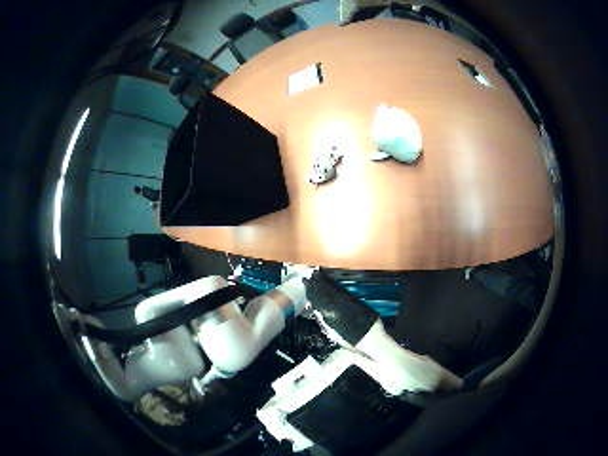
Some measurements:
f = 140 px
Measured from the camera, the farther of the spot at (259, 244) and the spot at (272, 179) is the spot at (259, 244).
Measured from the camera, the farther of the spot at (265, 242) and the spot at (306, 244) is the spot at (265, 242).
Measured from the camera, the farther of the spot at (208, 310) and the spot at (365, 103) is the spot at (365, 103).
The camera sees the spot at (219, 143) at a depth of 9.2 inches.
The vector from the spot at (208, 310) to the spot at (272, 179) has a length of 13.0 inches.
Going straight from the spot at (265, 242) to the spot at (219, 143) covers 13.1 inches.
